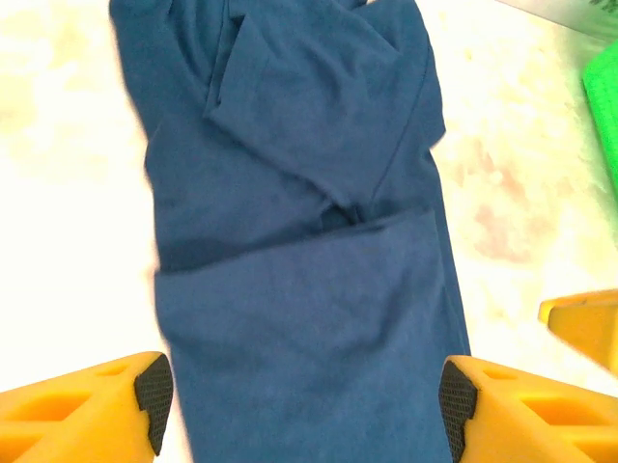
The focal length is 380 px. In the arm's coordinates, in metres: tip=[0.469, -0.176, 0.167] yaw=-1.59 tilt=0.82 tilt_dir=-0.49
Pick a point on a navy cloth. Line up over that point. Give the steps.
Navy cloth: pixel (310, 311)
Where the gripper would land: (198, 349)
Error right in the image: about 0.069 m
Error up in the image: about 0.024 m
Image right, in the arm's axes = (cos(yaw), sin(yaw)) = (cos(-1.59), sin(-1.59)) = (-0.019, -1.000)
Image up, in the arm's axes = (-sin(yaw), cos(yaw)) = (1.000, -0.019)
Move = error right * image right + error up * image up = 0.069 * (-0.019, -1.000) + 0.024 * (1.000, -0.019) = (0.023, -0.069) m
New position = tip + move = (0.469, -0.176) + (0.023, -0.069) = (0.492, -0.245) m
Length of the move = sqrt(0.023^2 + (-0.069)^2) = 0.073 m
Lined up before moving (within 0.02 m)? 0.073 >= 0.02, so no
